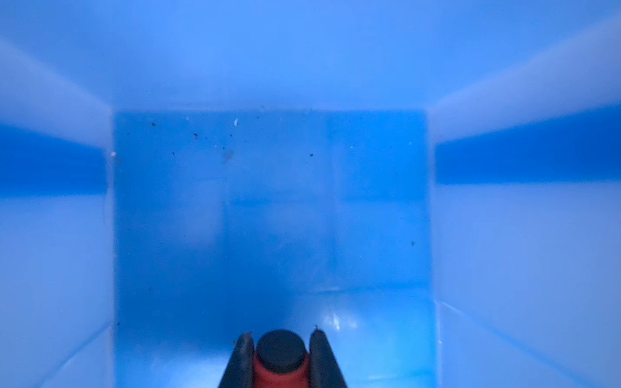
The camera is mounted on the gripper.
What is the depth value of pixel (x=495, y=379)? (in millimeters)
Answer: 106 millimeters
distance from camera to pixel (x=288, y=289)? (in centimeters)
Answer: 11.6 centimeters
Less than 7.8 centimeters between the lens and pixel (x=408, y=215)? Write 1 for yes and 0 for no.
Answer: 0
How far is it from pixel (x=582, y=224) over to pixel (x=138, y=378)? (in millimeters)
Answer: 145 millimeters
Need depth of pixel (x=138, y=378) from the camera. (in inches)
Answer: 4.2 inches
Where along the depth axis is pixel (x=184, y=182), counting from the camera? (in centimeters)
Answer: 10.5 centimeters
